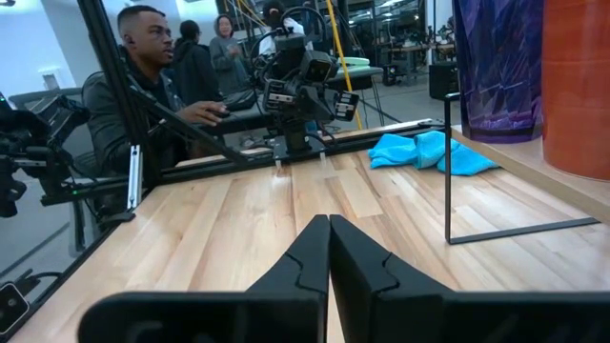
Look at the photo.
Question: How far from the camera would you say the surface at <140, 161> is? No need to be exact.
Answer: The camera is 689 mm from the surface at <140, 161>.

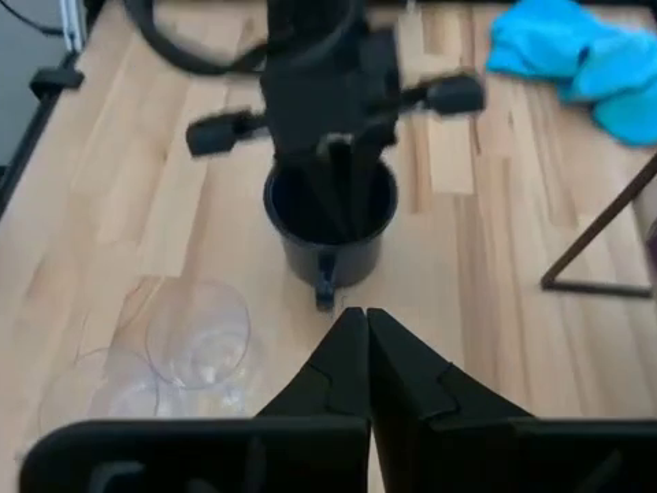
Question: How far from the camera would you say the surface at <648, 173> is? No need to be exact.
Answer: The camera is 258 mm from the surface at <648, 173>.

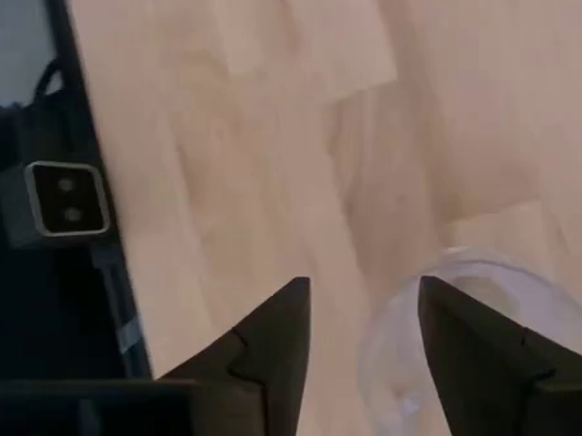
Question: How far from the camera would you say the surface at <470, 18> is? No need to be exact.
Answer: The camera is 197 mm from the surface at <470, 18>.

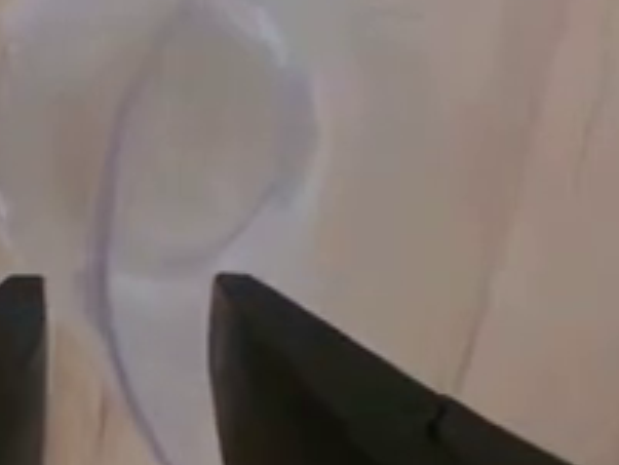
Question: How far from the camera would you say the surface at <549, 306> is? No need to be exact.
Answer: The camera is 236 mm from the surface at <549, 306>.

